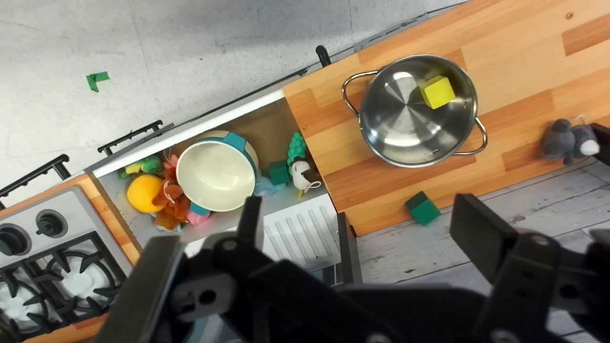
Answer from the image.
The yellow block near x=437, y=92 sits 43 centimeters from the camera.
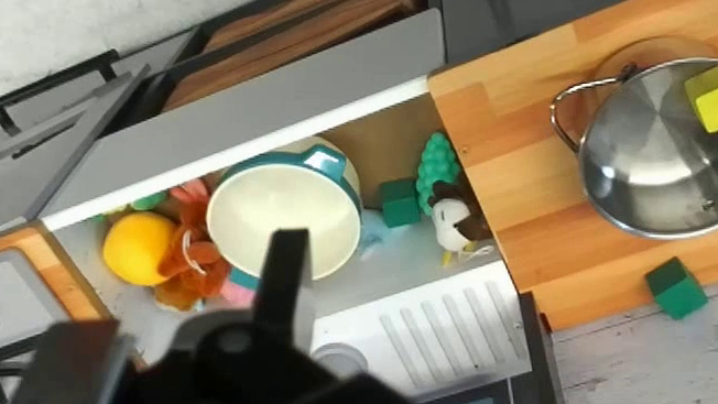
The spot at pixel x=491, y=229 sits 63 centimeters from the camera.
